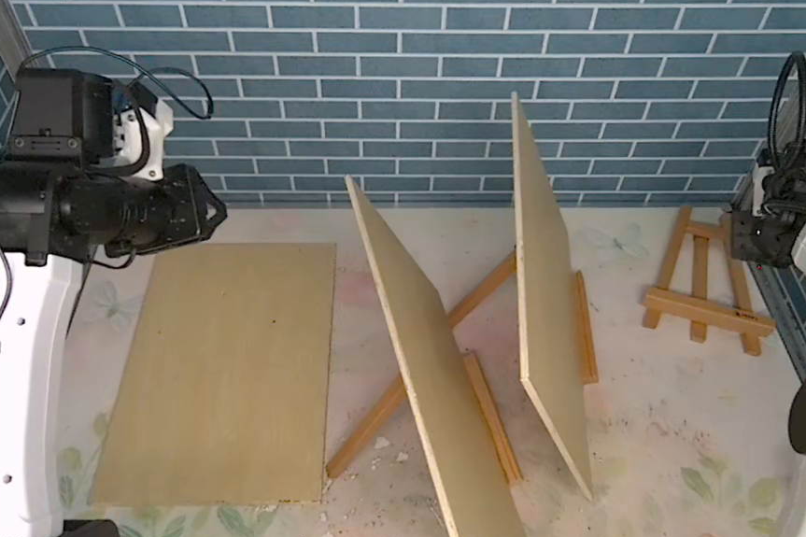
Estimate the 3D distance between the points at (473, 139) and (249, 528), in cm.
69.6
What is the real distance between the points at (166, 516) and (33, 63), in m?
0.688
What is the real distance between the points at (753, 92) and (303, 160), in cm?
74.3
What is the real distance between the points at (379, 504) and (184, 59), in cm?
70.5
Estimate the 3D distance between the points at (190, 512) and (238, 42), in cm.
66.3
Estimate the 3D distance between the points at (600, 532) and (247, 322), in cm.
59.0
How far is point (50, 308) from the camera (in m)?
0.435
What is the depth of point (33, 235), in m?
0.424
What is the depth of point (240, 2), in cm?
97.0
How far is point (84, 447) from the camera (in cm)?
93.5
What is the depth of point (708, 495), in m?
0.905
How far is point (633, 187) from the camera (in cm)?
124.5
